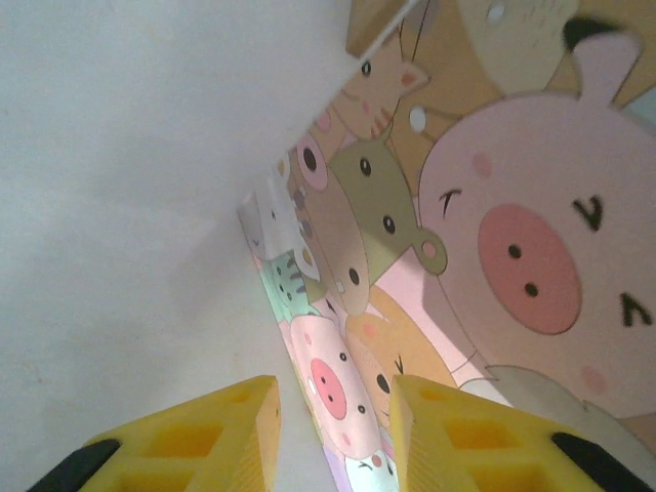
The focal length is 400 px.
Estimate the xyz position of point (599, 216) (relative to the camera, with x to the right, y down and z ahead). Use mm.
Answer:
(45, -5, 66)

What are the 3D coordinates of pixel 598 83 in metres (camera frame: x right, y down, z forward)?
(0.041, -0.025, 0.061)

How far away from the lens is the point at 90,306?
0.176 meters

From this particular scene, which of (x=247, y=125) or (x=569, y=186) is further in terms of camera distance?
(x=247, y=125)

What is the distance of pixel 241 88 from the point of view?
234 millimetres

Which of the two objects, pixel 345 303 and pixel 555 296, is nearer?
pixel 555 296

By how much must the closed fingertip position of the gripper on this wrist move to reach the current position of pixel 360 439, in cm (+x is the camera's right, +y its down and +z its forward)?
(1.2, 4.7, 7.7)

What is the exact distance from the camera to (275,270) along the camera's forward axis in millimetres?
196

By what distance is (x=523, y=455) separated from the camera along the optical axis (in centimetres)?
5.8

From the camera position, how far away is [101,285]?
0.180 m

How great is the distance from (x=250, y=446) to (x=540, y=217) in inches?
2.57

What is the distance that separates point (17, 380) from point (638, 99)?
0.690 feet

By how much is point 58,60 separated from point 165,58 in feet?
0.163

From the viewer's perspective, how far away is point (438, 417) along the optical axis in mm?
70

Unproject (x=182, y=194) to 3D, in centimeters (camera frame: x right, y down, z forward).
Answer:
(-7.4, -2.6, 20.5)

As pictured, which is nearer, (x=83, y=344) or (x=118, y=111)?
(x=83, y=344)

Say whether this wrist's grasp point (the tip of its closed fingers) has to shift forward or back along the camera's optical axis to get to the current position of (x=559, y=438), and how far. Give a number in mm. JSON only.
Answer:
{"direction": "back", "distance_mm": 31}

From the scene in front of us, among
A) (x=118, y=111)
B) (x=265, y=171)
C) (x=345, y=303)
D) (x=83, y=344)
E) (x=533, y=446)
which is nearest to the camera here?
(x=533, y=446)

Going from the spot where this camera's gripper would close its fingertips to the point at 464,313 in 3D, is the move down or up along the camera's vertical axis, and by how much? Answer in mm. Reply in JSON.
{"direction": "up", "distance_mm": 19}

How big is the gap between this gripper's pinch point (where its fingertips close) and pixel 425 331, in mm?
33

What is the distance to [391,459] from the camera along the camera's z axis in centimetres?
15.1

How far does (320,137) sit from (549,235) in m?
0.079

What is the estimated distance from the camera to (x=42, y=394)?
0.162m

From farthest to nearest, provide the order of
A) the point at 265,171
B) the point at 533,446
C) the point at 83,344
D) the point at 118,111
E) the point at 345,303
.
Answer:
the point at 265,171 → the point at 118,111 → the point at 83,344 → the point at 345,303 → the point at 533,446

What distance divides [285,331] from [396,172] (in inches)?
5.07

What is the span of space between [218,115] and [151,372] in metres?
0.138

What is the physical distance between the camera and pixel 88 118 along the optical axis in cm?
19.2
